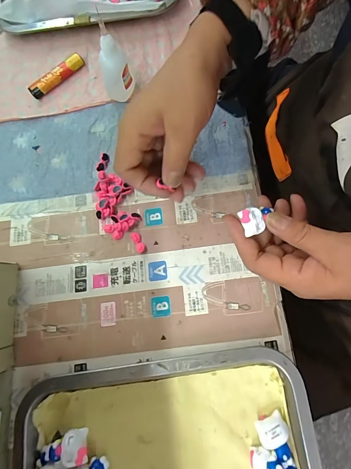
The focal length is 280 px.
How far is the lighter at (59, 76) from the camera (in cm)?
37.0
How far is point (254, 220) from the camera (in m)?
0.258
